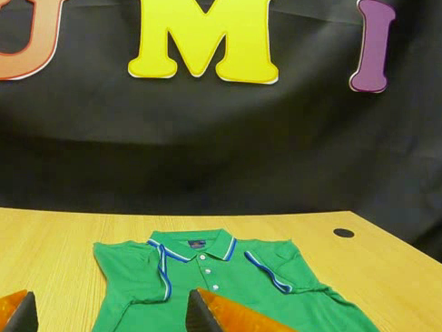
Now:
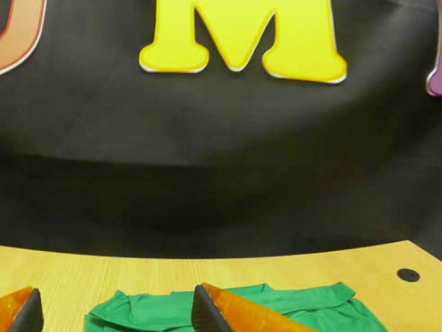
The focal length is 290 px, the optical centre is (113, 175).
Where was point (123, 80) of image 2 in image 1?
[116, 83]
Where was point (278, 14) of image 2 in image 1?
[227, 35]
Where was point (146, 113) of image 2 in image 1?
[131, 107]
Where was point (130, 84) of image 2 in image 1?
[121, 85]
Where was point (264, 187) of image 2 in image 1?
[218, 160]
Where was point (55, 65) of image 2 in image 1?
[66, 71]
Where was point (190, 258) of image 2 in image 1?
[167, 215]
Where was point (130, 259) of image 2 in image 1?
[121, 215]
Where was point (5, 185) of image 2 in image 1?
[27, 160]
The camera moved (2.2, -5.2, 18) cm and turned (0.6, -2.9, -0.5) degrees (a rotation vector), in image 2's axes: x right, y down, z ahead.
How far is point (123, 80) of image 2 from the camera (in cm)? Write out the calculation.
Same point in image 1: (116, 83)
Lens distortion: too large to triangulate
Depth ≈ 41.2 cm
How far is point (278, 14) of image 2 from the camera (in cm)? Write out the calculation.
Same point in image 1: (227, 35)
Lens distortion: too large to triangulate
Depth ≈ 34.5 cm
